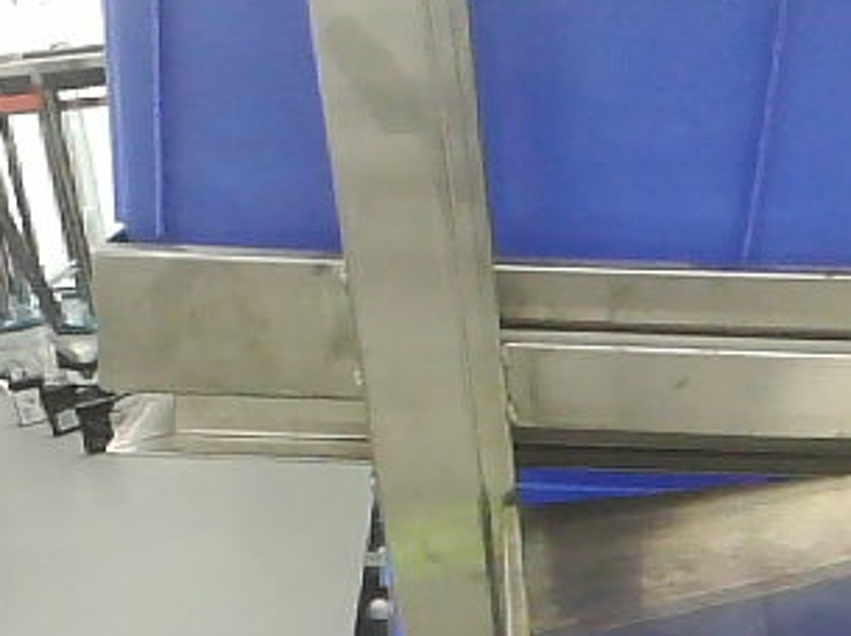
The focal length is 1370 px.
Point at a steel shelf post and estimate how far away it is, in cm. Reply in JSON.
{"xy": [428, 391], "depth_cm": 60.7}
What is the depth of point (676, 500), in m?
0.626
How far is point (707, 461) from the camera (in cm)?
64.0
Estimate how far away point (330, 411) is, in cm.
65.2
